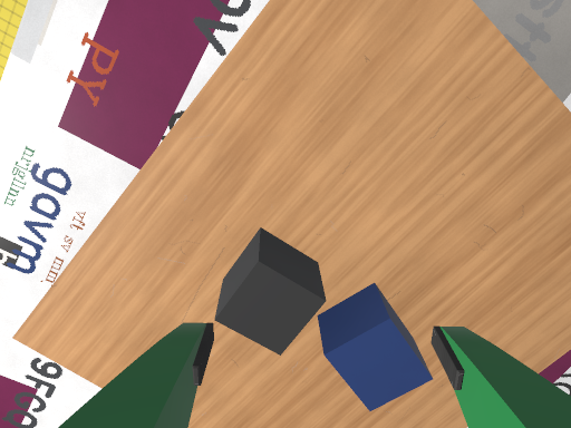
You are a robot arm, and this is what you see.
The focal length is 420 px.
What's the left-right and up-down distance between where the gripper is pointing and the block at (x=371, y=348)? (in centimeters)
3.9 cm to the right and 8.1 cm down
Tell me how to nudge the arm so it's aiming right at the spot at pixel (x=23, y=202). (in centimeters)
17.4 cm to the left and 0.2 cm up
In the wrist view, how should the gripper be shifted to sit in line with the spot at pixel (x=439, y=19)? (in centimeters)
6.8 cm to the right and 10.4 cm up
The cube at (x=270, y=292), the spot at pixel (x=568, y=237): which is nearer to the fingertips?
the cube at (x=270, y=292)
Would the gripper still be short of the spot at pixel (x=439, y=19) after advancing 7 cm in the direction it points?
yes
